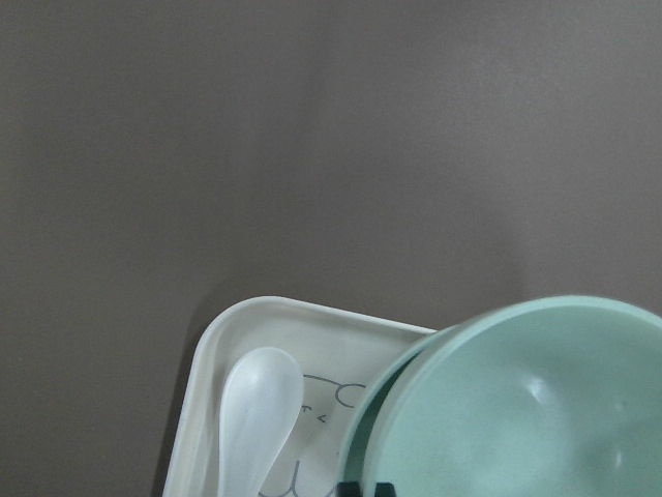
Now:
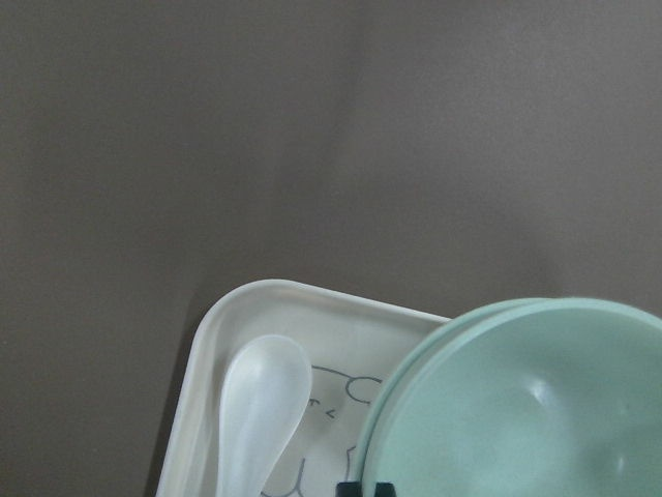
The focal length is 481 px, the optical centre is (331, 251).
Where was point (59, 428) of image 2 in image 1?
[71, 437]
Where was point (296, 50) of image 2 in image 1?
[285, 86]
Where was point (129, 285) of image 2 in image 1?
[135, 303]
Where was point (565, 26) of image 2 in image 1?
[530, 60]
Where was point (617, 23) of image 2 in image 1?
[577, 56]
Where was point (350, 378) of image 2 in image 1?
[339, 385]
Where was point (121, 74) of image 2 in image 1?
[125, 110]
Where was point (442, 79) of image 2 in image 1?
[419, 110]
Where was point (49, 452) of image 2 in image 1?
[61, 460]
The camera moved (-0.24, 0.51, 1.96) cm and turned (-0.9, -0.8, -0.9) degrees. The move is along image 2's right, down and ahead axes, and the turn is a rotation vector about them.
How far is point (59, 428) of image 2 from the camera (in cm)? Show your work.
Match in image 1: (71, 437)
Lens distortion: small
Corrected for the turn = (71, 437) rotated by (0.9, 0.8, 0.9) degrees = (78, 423)
Parallax in x = 78 - 59 = 19 px
Pixels from centre = 78 - 331 = -253 px
Depth = (focal length * move right - pixels from centre * move ahead) / parallax = (481 * (-0.24) - (-253) * 1.96) / 19 = (-115.44 - (-495.88)) / 19 = 380.44 / 19 = 20.0 cm
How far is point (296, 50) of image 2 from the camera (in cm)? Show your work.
Match in image 1: (285, 86)
Lens distortion: small
Corrected for the turn = (285, 86) rotated by (0.9, 0.8, 0.9) degrees = (294, 77)
Parallax in y = 77 - 50 = 27 px
Pixels from centre = 77 - 251 = -174 px
Depth = (focal length * move down - pixels from centre * move ahead) / parallax = (481 * 0.51 - (-174) * 1.96) / 27 = (245.31 - (-341.04)) / 27 = 586.35 / 27 = 21.7 cm
